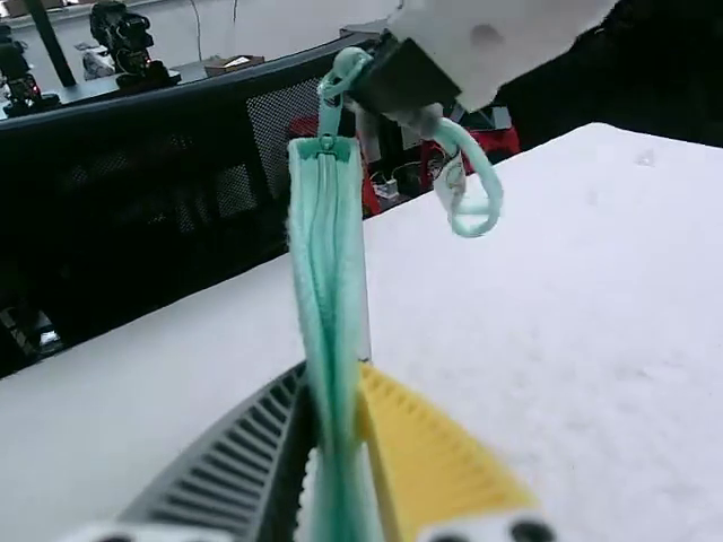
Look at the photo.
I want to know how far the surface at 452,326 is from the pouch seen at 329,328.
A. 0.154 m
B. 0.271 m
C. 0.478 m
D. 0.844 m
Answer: B
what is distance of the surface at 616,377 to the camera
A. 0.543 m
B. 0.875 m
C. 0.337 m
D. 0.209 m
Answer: C
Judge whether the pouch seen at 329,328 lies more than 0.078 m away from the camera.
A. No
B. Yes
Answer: B
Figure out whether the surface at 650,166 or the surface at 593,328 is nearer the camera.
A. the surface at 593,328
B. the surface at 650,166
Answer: A
